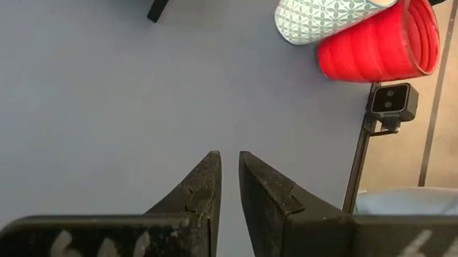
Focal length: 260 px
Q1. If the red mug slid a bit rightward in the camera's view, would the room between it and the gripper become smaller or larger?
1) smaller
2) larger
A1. 2

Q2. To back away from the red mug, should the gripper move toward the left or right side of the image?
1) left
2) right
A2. 1

